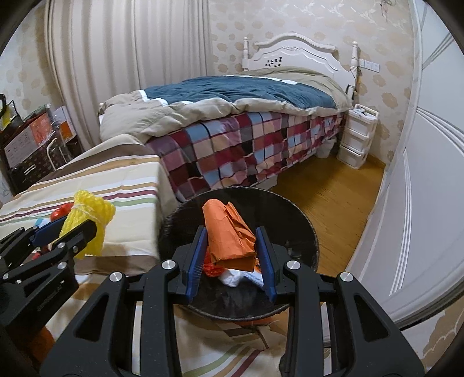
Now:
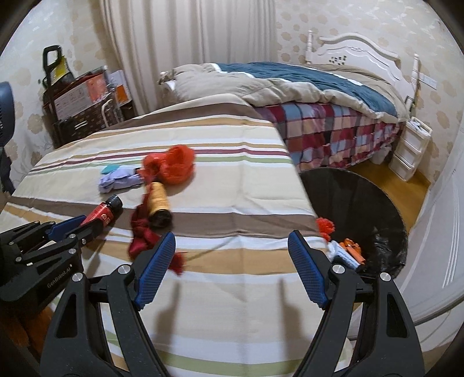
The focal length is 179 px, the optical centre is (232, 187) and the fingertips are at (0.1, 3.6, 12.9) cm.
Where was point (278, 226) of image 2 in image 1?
[121, 267]
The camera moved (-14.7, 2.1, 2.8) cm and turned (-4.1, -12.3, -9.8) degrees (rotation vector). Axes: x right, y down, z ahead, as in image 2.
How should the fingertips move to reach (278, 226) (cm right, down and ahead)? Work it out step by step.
Same point in image 1: (121, 267)
Lens distortion: too large to triangulate
Estimated depth ≈ 16.3 cm
Right of the camera ≈ 4.4 cm
Down from the camera ≈ 3.7 cm
From the fingertips = (right, down, depth) - fingertips = (4.4, 3.7, 16.3) - (0.1, 3.6, 12.9) = (4.3, 0.1, 3.4) cm
Between the fingers? no
